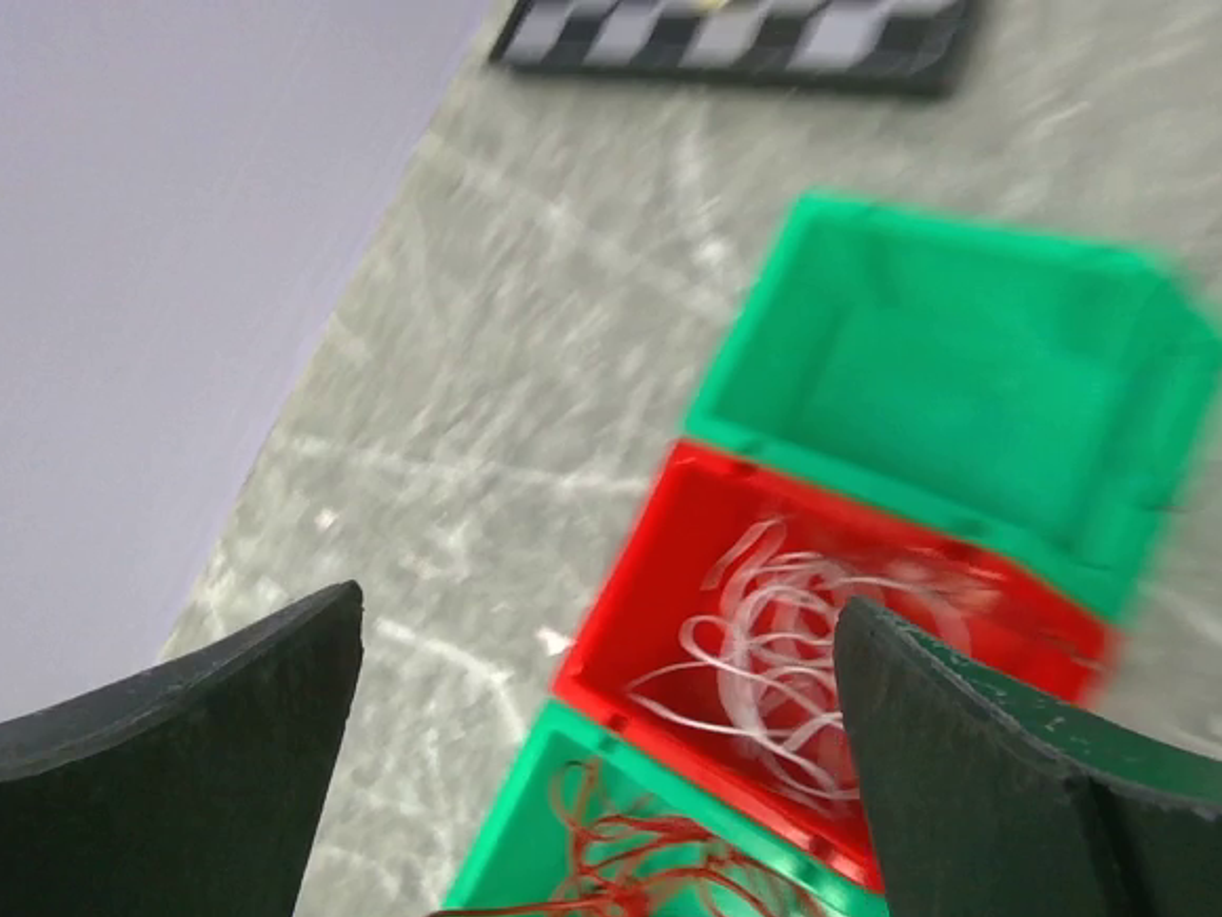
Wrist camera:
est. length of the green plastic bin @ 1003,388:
17.9 cm
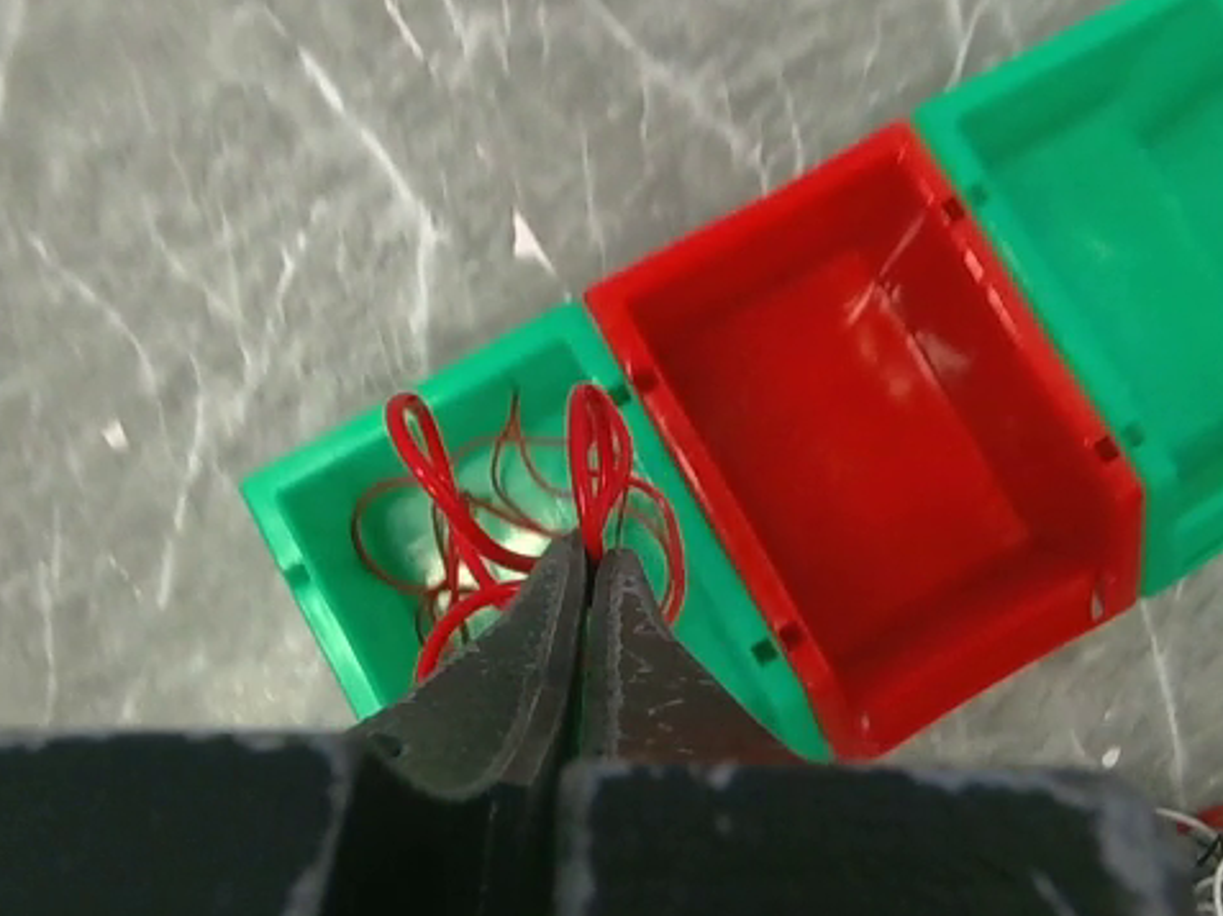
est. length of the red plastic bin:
17.6 cm
